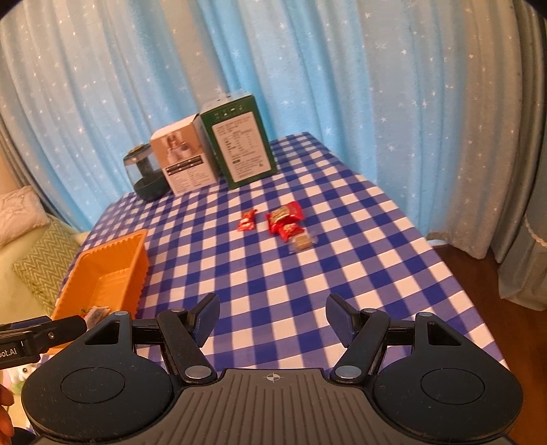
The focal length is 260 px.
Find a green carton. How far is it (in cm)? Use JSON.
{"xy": [232, 124], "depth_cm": 51.6}
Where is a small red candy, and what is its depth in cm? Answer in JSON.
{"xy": [248, 217], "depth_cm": 48.1}
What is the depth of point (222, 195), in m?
0.593
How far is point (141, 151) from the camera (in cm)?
64.6
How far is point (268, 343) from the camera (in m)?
0.295
